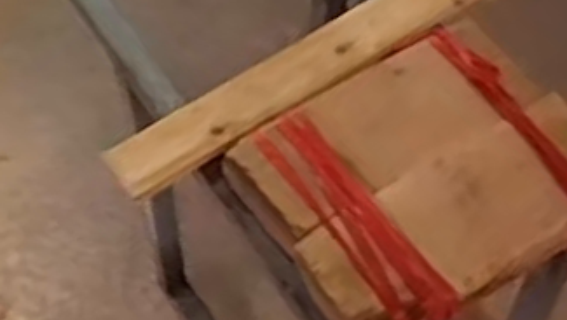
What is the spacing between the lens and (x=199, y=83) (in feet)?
6.47

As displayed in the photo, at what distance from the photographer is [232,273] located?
149.9cm

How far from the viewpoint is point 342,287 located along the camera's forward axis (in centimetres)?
88.2

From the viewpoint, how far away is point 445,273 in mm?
889

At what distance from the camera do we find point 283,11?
1.85 m

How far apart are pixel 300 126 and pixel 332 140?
0.03 meters

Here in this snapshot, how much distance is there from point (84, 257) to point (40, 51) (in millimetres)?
373

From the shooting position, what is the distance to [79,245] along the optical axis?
1.56 meters

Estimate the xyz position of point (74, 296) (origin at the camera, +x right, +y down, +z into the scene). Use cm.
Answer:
(-30.0, 19.5, 152.0)

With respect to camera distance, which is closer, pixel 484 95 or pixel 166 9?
pixel 484 95

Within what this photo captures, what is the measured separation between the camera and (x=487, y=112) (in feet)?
3.08

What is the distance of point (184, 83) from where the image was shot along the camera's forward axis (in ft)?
6.47

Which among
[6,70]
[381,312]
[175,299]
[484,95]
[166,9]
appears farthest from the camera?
[166,9]

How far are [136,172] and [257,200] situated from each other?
129 millimetres

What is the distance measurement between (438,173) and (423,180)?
0.049ft

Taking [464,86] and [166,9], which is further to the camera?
[166,9]

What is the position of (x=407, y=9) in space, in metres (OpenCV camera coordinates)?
(0.125, -0.151, 1.069)

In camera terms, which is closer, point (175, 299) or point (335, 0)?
point (335, 0)

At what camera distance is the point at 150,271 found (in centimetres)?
158.9

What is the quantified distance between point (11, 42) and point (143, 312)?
501 millimetres

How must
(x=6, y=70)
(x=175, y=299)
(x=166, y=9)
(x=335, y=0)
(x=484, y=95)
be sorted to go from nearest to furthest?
(x=484, y=95)
(x=335, y=0)
(x=175, y=299)
(x=6, y=70)
(x=166, y=9)

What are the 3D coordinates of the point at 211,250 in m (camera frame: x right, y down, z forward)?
(-0.101, 0.128, 1.504)

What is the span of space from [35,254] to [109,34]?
0.58m
